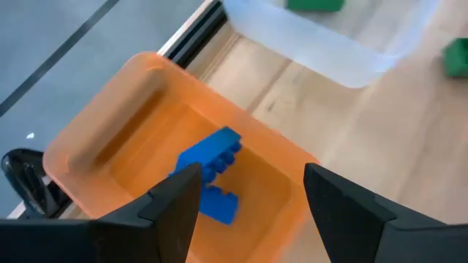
I need to know which of the green block at [455, 59] and the blue block at [218, 203] is closer to the gripper fingertips.
Answer: the blue block
Would a 3 inches advance of the TCP along its approach vector fall short of the orange bin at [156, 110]? Reply YES or NO.
Answer: YES
gripper to the orange bin: go left or go right?
Answer: left
